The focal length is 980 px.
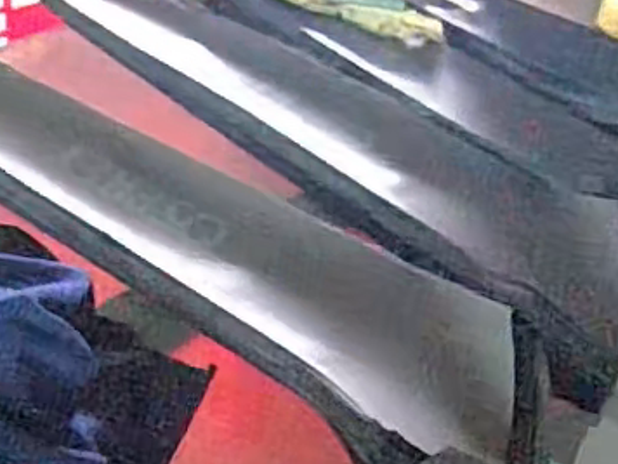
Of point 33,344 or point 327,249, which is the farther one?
point 327,249

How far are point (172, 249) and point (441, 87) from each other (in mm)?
346

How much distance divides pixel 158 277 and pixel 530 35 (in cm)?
47.2

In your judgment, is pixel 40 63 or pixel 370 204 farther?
pixel 40 63

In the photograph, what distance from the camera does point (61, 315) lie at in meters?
0.524

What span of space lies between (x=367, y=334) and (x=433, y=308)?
4.3 centimetres

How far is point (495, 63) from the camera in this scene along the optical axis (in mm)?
895

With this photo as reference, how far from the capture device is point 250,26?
0.883m

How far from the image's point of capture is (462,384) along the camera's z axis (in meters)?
0.553

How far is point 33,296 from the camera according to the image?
1.701ft

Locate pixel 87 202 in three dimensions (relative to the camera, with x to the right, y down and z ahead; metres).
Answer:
(-0.147, -0.020, 0.647)

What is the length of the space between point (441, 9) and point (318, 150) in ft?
0.877

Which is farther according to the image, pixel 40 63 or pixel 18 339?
pixel 40 63

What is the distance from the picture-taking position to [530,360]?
0.565 meters

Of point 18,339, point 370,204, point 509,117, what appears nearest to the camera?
point 18,339

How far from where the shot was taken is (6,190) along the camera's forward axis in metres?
0.670

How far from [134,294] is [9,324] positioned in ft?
0.429

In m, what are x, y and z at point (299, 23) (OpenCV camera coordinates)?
(-0.010, -0.185, 0.898)

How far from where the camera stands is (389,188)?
0.739 meters

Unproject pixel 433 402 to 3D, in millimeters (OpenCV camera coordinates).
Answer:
(68, 95, 548)

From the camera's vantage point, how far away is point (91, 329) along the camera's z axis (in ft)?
1.773

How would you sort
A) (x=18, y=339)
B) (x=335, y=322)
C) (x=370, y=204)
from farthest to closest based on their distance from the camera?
(x=370, y=204) → (x=335, y=322) → (x=18, y=339)

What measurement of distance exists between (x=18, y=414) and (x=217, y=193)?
0.763 feet
